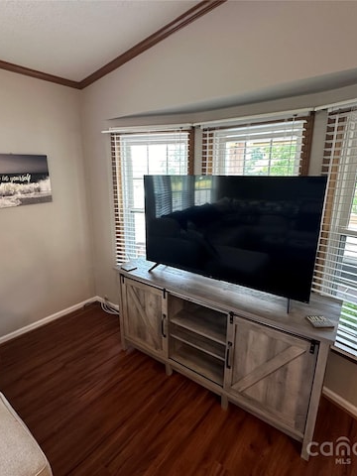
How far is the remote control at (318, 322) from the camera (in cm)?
141.0
